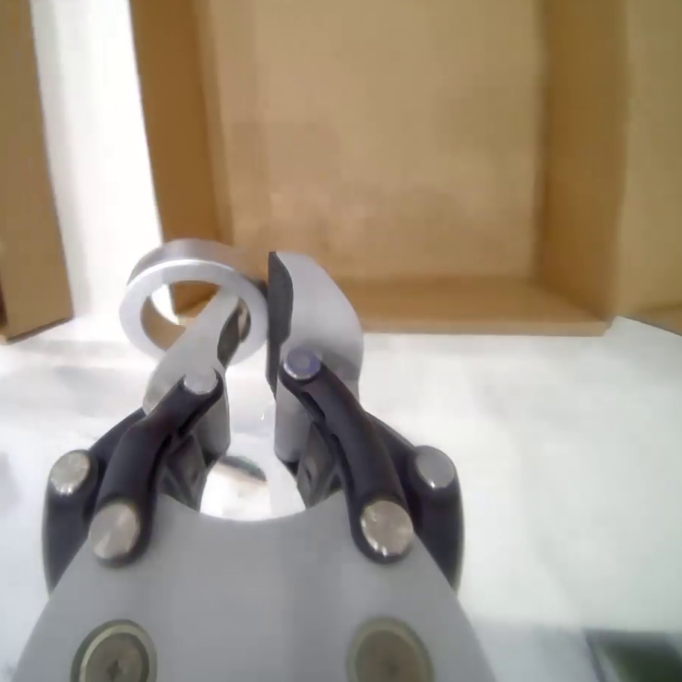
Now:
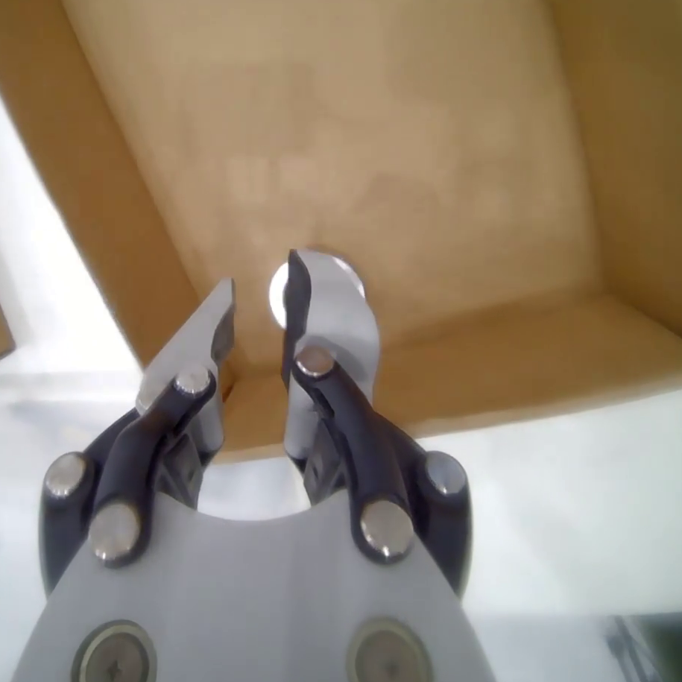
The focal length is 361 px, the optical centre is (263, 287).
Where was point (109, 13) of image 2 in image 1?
[204, 54]
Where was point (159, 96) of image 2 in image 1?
[234, 120]
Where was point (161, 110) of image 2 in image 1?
[234, 131]
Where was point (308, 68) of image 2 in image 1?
[354, 110]
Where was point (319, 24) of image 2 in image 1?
[365, 79]
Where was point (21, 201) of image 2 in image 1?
[105, 192]
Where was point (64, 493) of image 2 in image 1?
on the gripper
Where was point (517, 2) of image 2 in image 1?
[517, 75]
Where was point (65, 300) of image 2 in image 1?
[126, 278]
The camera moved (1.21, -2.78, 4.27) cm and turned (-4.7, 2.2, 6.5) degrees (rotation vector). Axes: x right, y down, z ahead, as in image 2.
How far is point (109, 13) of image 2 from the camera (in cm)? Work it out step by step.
In image 1: (204, 54)
Lens distortion: too large to triangulate
Depth ≈ 17.5 cm
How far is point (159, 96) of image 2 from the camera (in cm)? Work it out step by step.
In image 1: (234, 120)
Lens distortion: small
Without the rotation = (234, 120) rotated by (4.7, -2.2, -6.5) degrees = (197, 87)
Parallax in x = 197 − 159 = 38 px
Pixels from centre = 197 − 263 = -66 px
Depth = (focal length × move right − pixels from centre × move ahead) ÷ parallax = (361 × 1.21 − (-66) × 4.27) ÷ 38 = (436.81 − (-281.82)) ÷ 38 = 718.63 ÷ 38 = 18.9 cm
